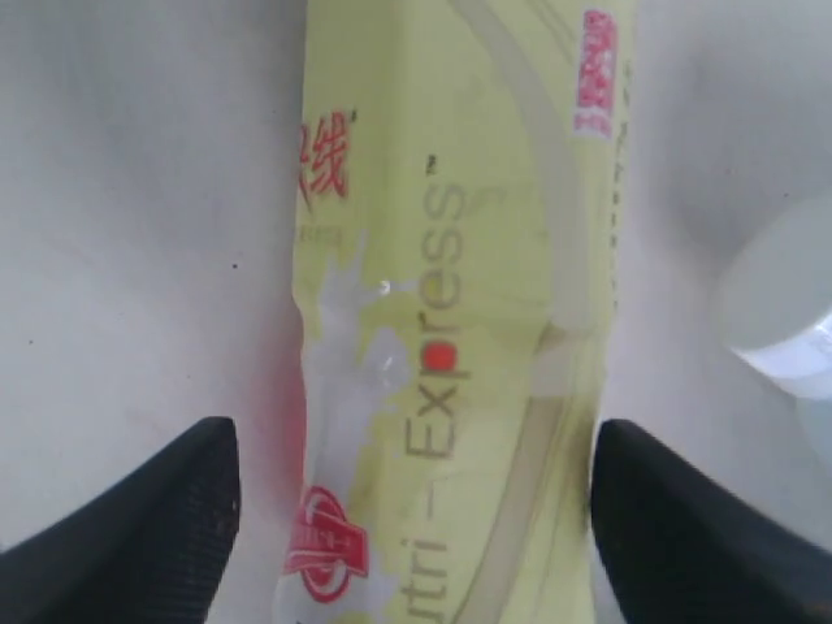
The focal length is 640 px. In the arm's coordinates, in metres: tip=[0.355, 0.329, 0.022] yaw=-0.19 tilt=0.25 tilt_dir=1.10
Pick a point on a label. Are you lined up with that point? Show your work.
Label: at (449, 326)
Spot straight below the gripper: (411, 457)
Offset right in the image ≈ 0.004 m
Offset up in the image ≈ 0.028 m
Image right, in the arm's axes = (cos(yaw), sin(yaw)) = (cos(-0.19), sin(-0.19)) = (0.982, -0.189)
Image up, in the arm's axes = (-sin(yaw), cos(yaw)) = (0.189, 0.982)
Move = offset right * image right + offset up * image up = 0.004 * (0.982, -0.189) + 0.028 * (0.189, 0.982) = (0.009, 0.027) m
New position = tip + move = (0.355, 0.329) + (0.009, 0.027) = (0.364, 0.356) m
Length of the move = sqrt(0.009^2 + 0.027^2) = 0.028 m
Lined up (within 0.02 m)? 0.028 >= 0.02, so no
